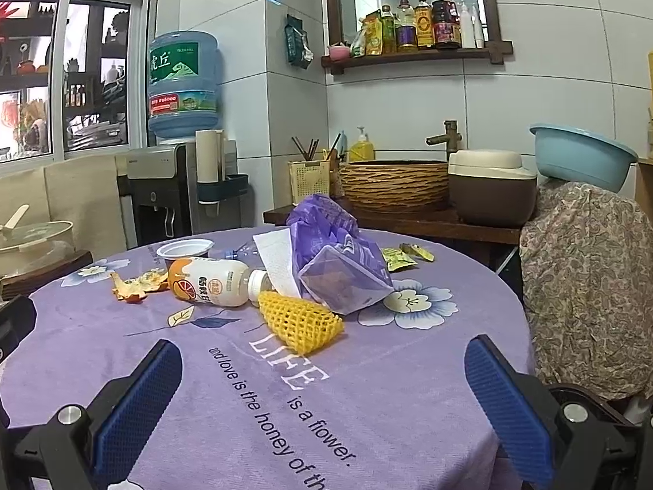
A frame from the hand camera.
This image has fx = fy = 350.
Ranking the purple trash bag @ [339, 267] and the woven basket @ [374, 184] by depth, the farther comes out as the woven basket.
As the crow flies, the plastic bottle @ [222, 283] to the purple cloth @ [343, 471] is 28.1 cm.
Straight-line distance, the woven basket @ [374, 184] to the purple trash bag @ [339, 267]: 65.2 cm.
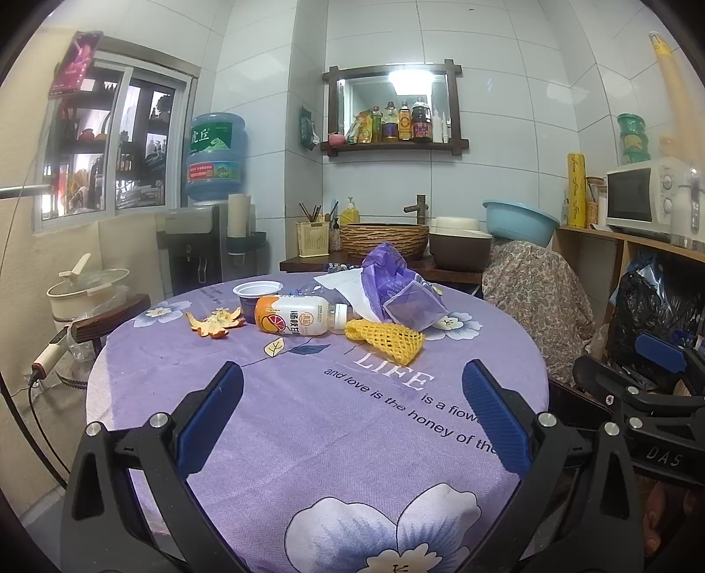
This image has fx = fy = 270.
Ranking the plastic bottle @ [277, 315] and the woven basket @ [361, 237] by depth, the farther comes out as the woven basket.
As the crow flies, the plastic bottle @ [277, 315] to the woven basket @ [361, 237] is 67.1 cm.
